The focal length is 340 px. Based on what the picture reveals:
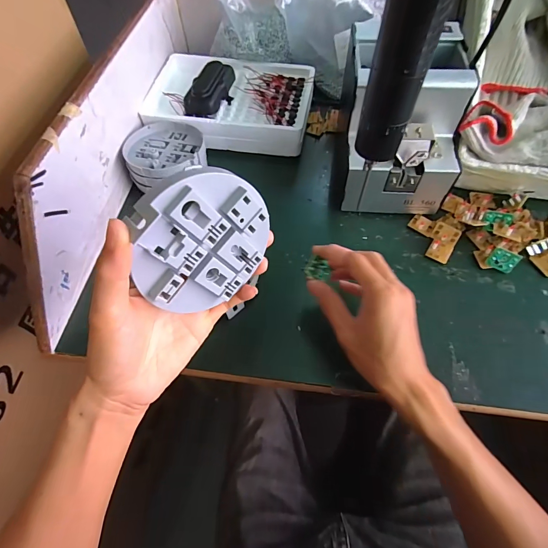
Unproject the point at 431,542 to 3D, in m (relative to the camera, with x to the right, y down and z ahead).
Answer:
(0.195, 0.332, 0.416)

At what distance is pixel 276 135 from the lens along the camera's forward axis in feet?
1.547

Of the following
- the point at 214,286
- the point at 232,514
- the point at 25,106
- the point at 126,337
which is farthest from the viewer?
the point at 232,514

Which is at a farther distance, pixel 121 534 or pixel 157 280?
pixel 121 534

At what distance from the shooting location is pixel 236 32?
20.53 inches

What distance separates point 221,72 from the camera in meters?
0.502

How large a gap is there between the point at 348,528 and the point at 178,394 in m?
0.667

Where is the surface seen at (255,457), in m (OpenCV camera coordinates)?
(-0.027, 0.274, 0.501)

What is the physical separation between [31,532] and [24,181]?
0.279m

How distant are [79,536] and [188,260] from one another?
8.61 inches

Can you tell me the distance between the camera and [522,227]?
39.1cm

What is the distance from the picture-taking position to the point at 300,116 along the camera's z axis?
1.583 feet

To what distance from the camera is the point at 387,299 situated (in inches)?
10.86

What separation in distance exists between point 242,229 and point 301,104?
1.137 feet

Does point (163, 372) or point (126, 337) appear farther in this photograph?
point (163, 372)

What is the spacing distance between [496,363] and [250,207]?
29.9 cm

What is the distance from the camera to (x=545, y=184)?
40.7cm

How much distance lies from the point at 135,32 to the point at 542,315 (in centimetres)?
61.1

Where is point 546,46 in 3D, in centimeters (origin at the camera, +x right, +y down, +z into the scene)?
(34.7, -28.9, 42.7)

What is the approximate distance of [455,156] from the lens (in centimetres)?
38.1

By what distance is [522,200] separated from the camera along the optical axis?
1.379 ft

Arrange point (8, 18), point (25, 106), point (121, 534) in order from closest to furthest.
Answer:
1. point (8, 18)
2. point (25, 106)
3. point (121, 534)

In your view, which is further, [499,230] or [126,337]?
[499,230]
